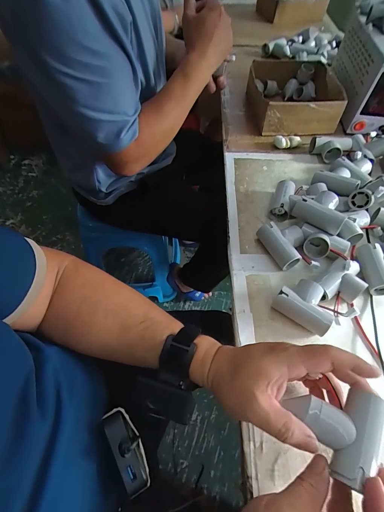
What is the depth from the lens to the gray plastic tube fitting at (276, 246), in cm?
42.2
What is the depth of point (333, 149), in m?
0.538
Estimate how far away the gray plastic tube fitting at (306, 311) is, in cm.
36.6
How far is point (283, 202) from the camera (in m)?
0.462
